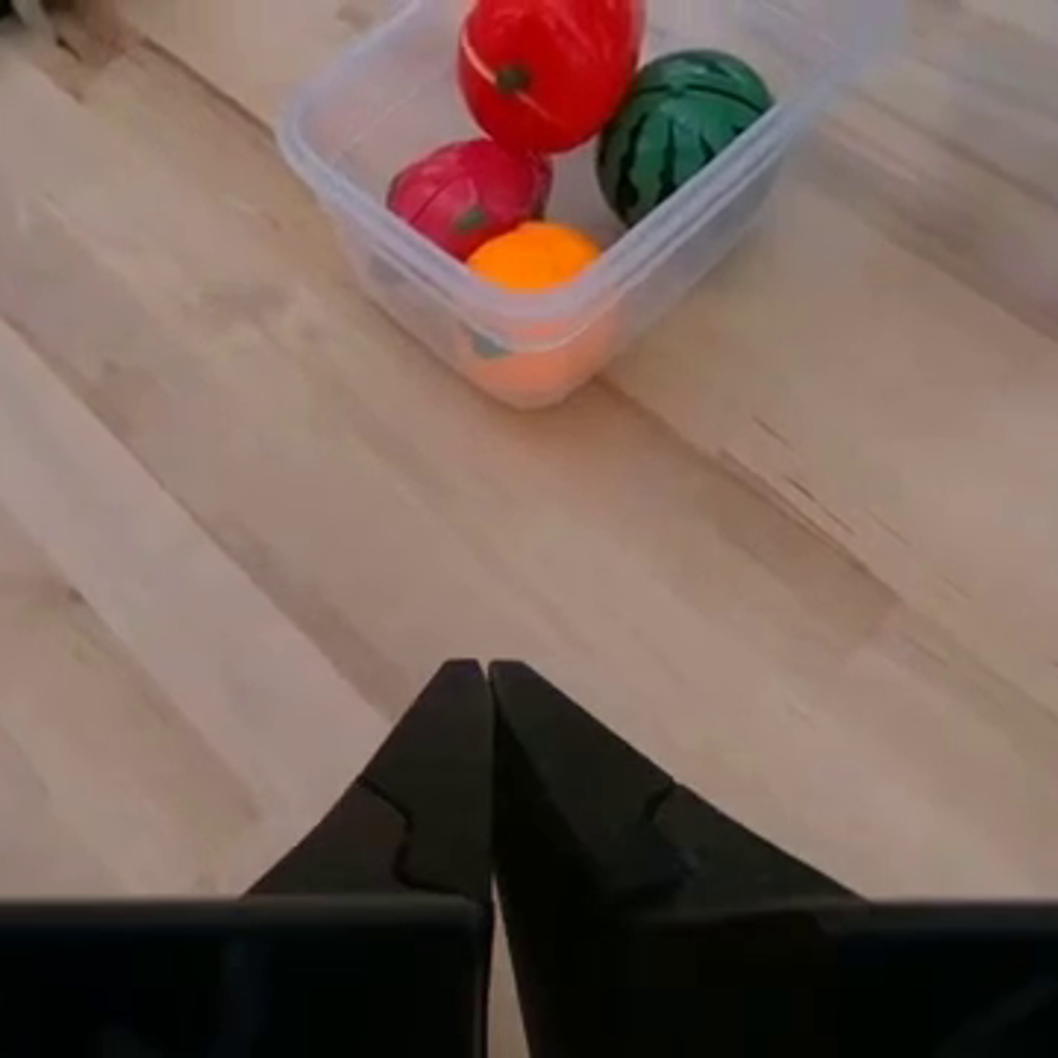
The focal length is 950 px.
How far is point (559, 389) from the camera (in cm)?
31.4
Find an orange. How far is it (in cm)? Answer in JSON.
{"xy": [536, 260], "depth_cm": 29.7}
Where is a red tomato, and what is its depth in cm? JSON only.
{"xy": [548, 48], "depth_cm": 29.3}
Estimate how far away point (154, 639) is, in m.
0.32
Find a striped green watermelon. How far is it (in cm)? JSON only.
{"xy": [697, 98], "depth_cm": 30.2}
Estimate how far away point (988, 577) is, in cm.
29.3
